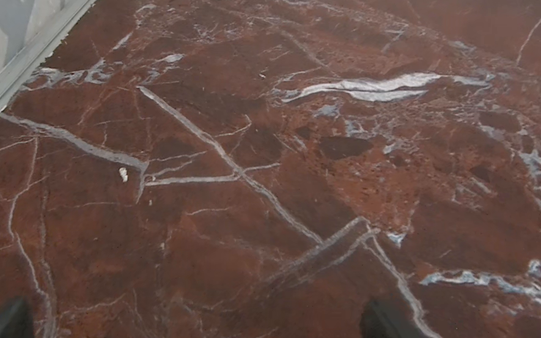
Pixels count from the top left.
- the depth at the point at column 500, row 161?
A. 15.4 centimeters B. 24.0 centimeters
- B
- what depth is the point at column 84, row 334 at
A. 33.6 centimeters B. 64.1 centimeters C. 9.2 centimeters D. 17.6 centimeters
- D
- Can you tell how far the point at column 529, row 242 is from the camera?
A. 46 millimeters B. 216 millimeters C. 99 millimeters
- B
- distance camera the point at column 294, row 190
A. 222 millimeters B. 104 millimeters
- A
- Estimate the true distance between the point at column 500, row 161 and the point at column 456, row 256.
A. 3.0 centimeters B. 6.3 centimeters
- B
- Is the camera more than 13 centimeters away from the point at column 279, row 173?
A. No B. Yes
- B
